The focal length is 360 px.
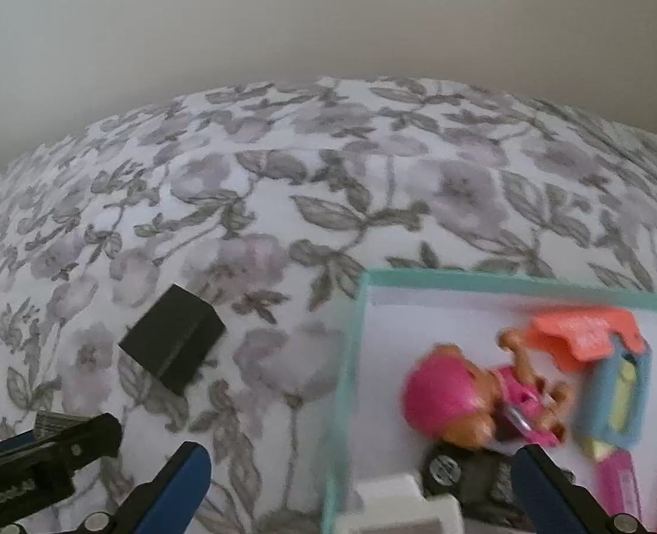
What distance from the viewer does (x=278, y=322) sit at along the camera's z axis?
8.11 inches

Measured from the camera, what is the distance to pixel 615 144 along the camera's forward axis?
28.2 cm

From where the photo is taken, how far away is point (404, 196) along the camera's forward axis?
0.25m

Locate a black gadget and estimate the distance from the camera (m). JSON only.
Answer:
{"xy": [469, 481], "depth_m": 0.118}

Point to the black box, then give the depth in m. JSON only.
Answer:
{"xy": [173, 339], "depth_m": 0.179}

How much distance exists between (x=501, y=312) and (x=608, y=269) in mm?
101

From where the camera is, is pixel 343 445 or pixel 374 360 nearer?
pixel 343 445

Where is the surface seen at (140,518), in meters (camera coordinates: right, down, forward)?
(-0.045, 0.054, 0.060)

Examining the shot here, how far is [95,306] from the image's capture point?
24.2 centimetres

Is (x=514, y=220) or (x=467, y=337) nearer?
(x=467, y=337)

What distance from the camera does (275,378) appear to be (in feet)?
0.61

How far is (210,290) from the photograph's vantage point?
22.8cm

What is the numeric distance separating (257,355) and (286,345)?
1.7 centimetres

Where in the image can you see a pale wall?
[352,12]

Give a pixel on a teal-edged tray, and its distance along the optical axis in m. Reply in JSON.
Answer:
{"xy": [346, 395], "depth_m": 0.148}

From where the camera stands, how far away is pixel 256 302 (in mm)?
217

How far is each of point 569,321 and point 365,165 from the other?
17.5cm

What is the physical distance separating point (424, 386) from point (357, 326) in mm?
46

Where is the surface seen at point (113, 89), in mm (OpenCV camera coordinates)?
(-350, -308, 469)

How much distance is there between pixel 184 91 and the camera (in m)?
0.46

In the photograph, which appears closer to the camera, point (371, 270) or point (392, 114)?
point (371, 270)
